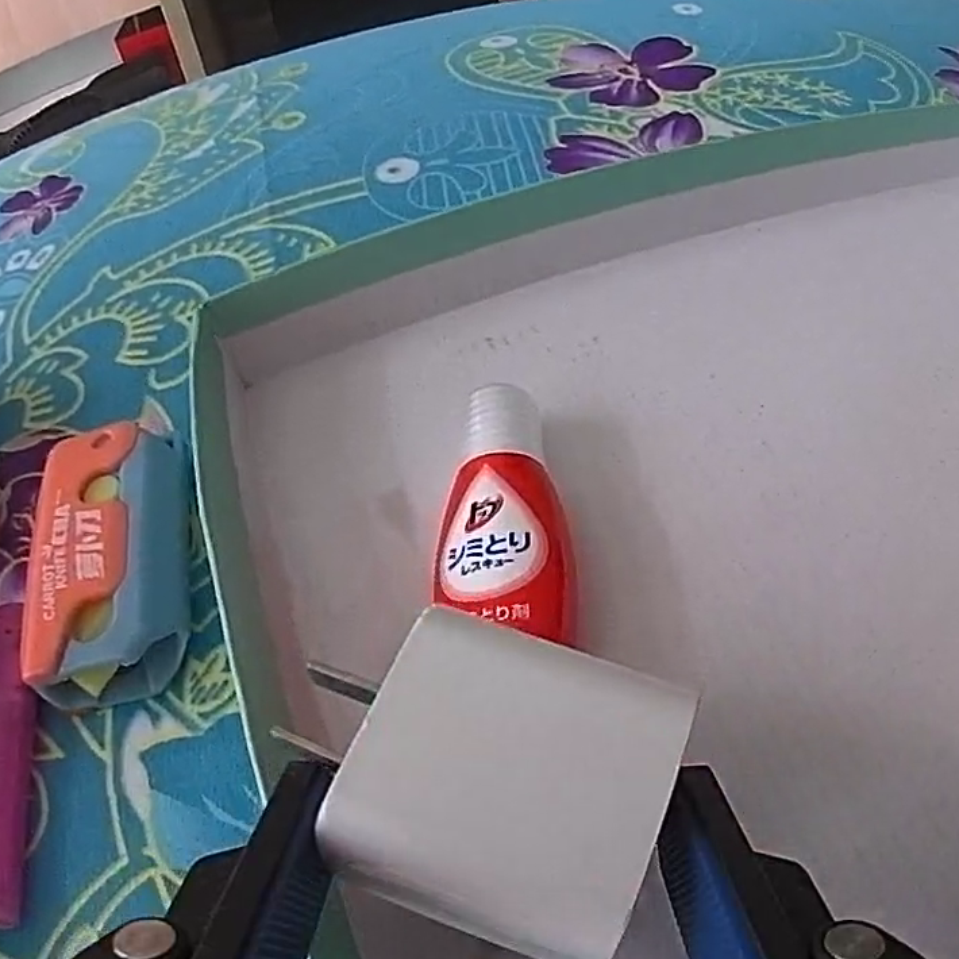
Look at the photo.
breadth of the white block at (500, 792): 0.042 m
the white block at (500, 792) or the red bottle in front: The white block
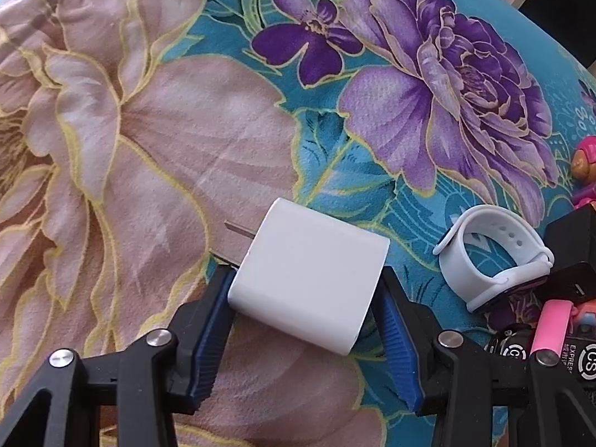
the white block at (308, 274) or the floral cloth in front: The white block
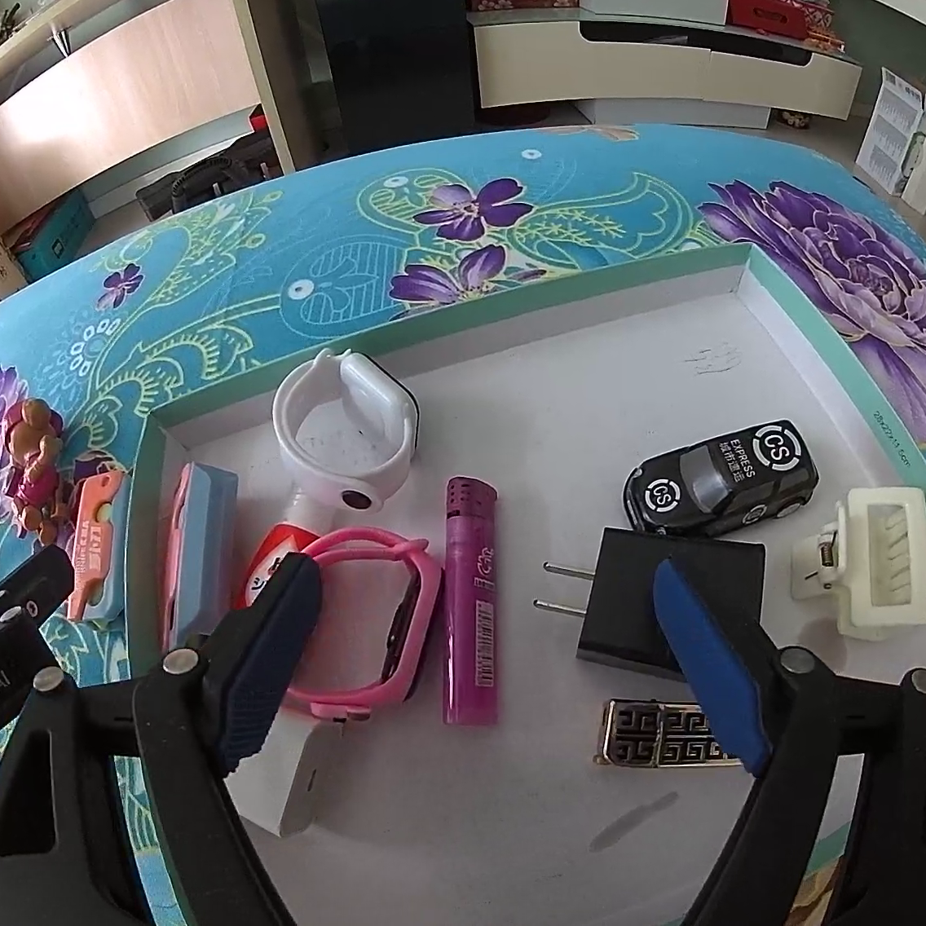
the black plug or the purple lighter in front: The black plug
